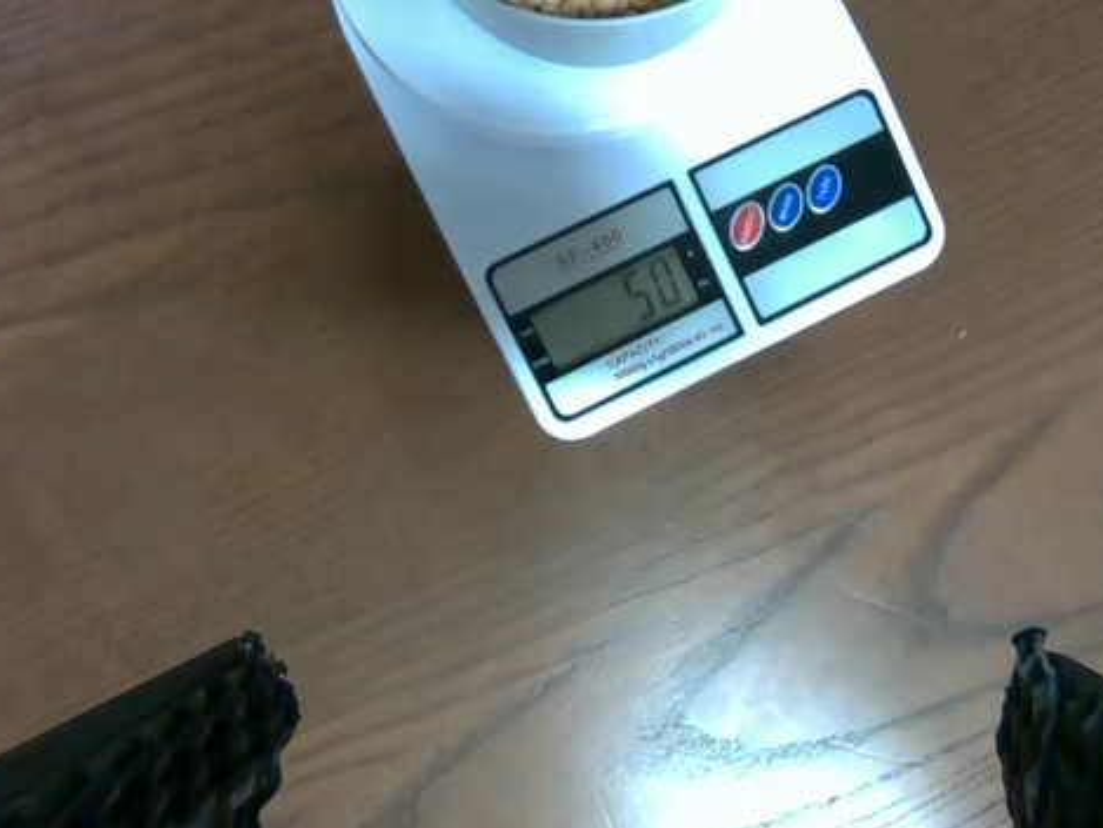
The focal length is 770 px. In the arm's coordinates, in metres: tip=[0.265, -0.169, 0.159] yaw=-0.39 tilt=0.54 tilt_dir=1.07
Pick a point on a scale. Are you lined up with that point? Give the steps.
Scale: pixel (664, 163)
Where the gripper would land: (618, 562)
Gap right in the image: about 0.013 m
Gap up in the image: about 0.130 m
Image right, in the arm's axes = (cos(yaw), sin(yaw)) = (cos(-0.39), sin(-0.39)) = (0.925, -0.380)
Image up, in the arm's axes = (-sin(yaw), cos(yaw)) = (0.380, 0.925)
Move = gap right * image right + gap up * image up = 0.013 * (0.925, -0.380) + 0.130 * (0.380, 0.925) = (0.061, 0.115) m
Target = tip + move = (0.265, -0.169) + (0.061, 0.115) = (0.326, -0.054) m
Distance to move = sqrt(0.061^2 + 0.115^2) = 0.130 m
Lined up (within 0.02 m)? 0.130 >= 0.02, so no
